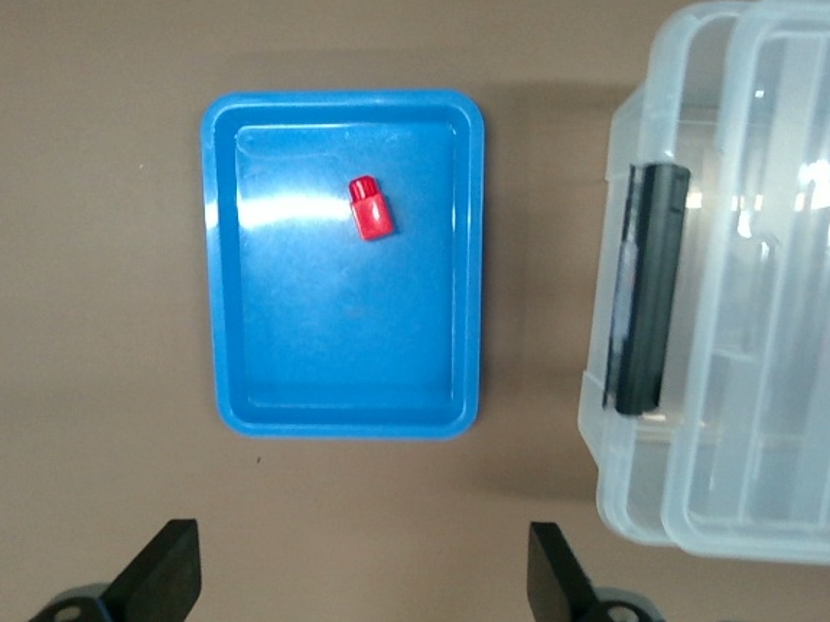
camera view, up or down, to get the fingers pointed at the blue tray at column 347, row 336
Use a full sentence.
In the gripper's camera frame, the direction toward the blue tray is up.
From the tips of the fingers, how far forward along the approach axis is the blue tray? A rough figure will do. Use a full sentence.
To be level with the blue tray, the gripper must still advance 417 millimetres.
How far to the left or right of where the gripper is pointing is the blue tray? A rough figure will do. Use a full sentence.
In the left-right direction, the blue tray is displaced from the claw by 43 millimetres to the left.
